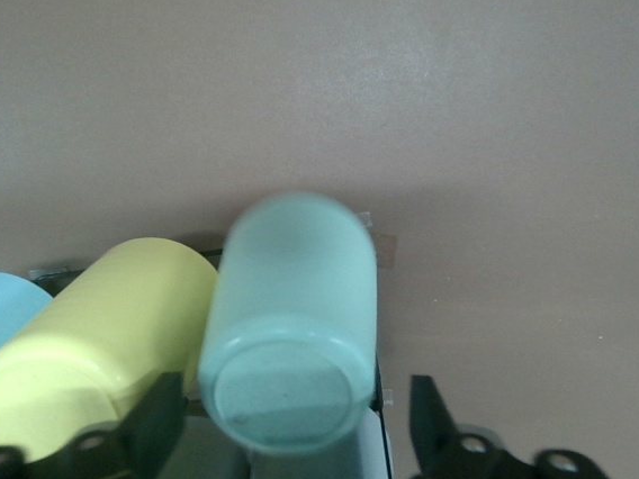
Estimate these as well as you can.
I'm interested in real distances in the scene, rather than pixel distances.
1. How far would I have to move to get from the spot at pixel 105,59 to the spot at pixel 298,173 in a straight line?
Roughly 0.141 metres.
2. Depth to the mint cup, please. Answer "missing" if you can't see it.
Roughly 0.135 metres.
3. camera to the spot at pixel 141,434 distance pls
Roughly 0.120 metres.
